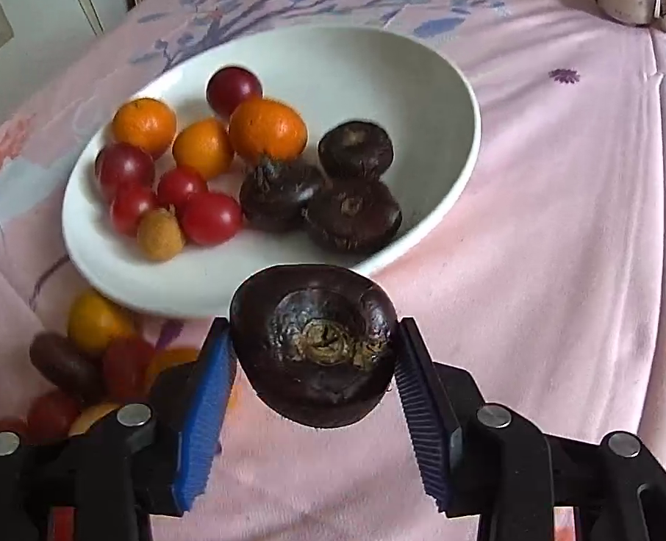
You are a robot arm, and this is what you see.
The distance separating the plate near column 387, row 59 and pixel column 388, row 344 is roughly 24.2 cm.
The distance separating pixel column 4, row 278 and pixel column 446, row 524 is roughly 31.0 cm.
The distance separating pixel column 31, row 26 and pixel column 176, row 430 is roughly 151.7 cm.
The distance separating pixel column 19, row 94 and pixel column 613, row 120 is roughly 147.5 cm.
For pixel column 613, row 120 versus pixel column 388, row 344, the deeper object is pixel column 613, row 120.
The distance between the camera and the plate near column 387, row 59 comes out to 29.1 cm.
Between pixel column 176, row 430 and pixel column 31, row 26, the one lying at greater depth is pixel column 31, row 26.
